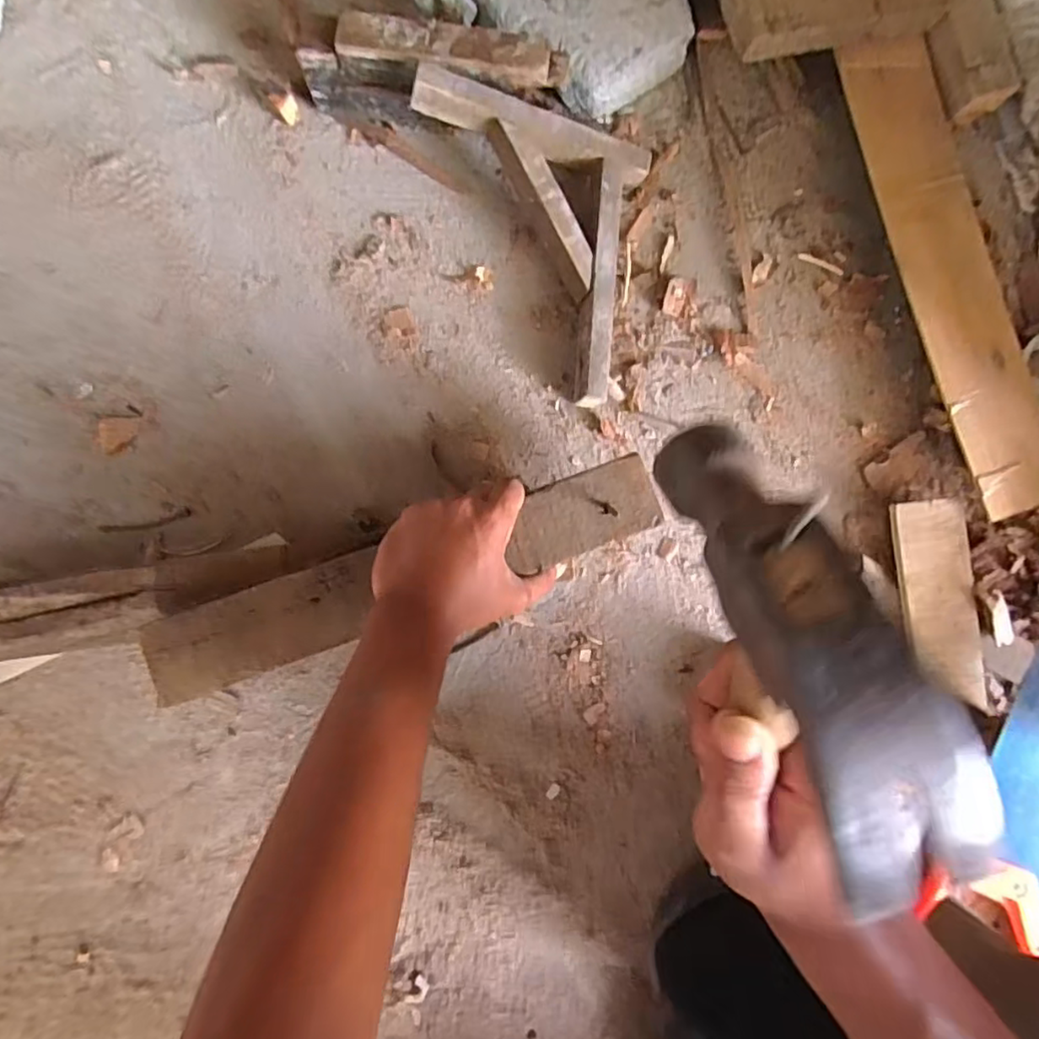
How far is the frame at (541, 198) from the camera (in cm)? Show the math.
Opposite edges: (420, 64), (607, 398)
Physical size ≈ 31.1 cm
Size in pixels = sqrt((607 - 420)^2 + (398 - 64)^2) = 383 px
Focal length ≈ 640 px
Distance = focal length * physical size / size in pixels = 640 * 31.1 / 383 = 52.0 cm
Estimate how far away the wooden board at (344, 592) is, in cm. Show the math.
Opposite edges: (149, 668), (653, 490)
Physical size ≈ 37.6 cm
Size in pixels = sqrt((653 - 149)^2 + (668 - 490)^2) = 535 px
Distance = focal length * physical size / size in pixels = 640 * 37.6 / 535 = 45.0 cm
